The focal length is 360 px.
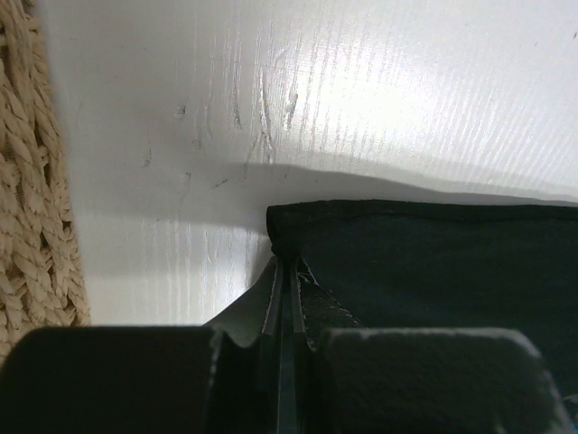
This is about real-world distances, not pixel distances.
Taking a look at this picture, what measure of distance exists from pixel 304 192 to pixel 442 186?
67mm

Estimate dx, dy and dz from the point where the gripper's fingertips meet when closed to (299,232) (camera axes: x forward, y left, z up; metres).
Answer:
(0.006, -0.005, 0.013)

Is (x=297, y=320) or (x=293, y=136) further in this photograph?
(x=293, y=136)

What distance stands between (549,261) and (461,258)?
0.193 ft

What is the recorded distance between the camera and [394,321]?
183 millimetres

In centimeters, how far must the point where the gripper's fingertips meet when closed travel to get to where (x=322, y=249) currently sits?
1.9

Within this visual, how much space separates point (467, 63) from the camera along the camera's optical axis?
0.139 m

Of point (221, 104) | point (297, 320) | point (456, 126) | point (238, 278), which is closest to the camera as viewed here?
point (297, 320)

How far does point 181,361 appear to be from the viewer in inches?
1.25

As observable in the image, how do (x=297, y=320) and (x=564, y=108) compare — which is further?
(x=564, y=108)

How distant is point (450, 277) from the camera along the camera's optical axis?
18.2 cm

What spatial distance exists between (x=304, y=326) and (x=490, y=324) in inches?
6.81

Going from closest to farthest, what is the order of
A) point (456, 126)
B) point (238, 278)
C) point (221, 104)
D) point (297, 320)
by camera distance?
point (297, 320) → point (221, 104) → point (456, 126) → point (238, 278)

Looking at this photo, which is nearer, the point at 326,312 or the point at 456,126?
the point at 326,312

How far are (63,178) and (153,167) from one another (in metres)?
0.031

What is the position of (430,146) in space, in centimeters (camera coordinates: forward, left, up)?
(15.5, -6.1, 3.3)

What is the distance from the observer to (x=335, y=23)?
124 millimetres

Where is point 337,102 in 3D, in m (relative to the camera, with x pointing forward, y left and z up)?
(0.138, -0.018, 0.047)

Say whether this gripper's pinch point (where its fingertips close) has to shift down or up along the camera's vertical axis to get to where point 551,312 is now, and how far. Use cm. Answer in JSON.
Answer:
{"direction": "down", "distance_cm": 3.7}

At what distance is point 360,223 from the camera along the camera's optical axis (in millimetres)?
159

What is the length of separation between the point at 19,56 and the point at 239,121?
6.8cm

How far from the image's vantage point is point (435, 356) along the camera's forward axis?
0.105 ft

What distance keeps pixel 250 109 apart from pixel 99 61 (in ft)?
0.172

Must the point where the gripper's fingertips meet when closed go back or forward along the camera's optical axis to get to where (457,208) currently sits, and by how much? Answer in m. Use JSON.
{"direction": "forward", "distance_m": 0.024}

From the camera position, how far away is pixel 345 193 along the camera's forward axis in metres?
0.159

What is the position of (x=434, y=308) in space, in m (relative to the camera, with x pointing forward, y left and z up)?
(0.189, -0.076, -0.046)

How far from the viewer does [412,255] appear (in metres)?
0.170
